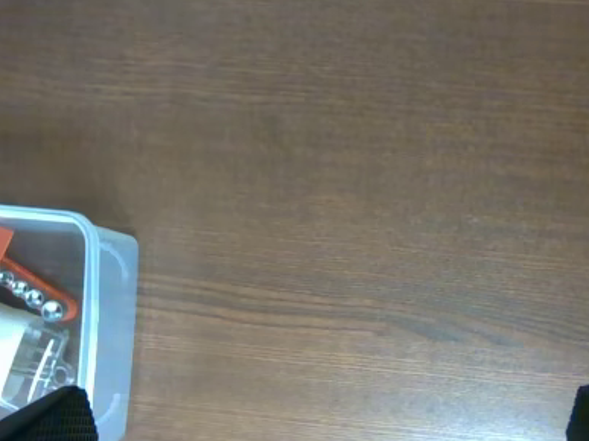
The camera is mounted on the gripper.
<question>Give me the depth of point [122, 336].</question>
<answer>368 millimeters</answer>
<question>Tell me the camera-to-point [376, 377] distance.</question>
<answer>382 millimeters</answer>
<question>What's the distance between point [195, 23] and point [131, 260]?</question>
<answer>200 millimeters</answer>
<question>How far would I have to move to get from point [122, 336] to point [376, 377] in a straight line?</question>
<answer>195 millimeters</answer>
